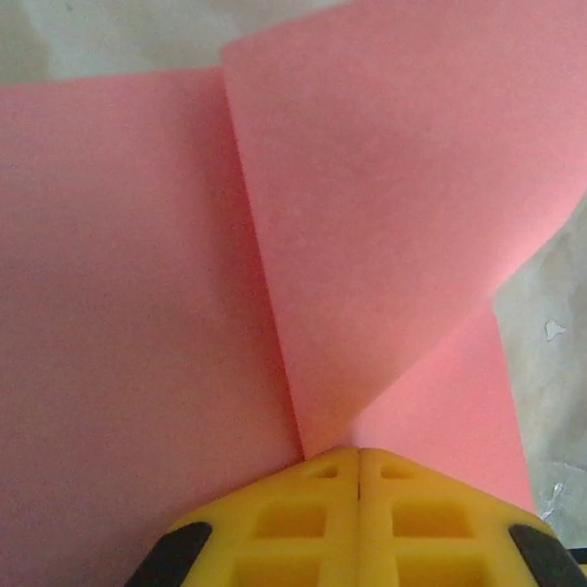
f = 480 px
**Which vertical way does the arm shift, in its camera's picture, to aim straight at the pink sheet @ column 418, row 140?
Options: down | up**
up

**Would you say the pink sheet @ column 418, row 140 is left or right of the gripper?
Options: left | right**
right

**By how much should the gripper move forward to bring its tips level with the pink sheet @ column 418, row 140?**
18mm.

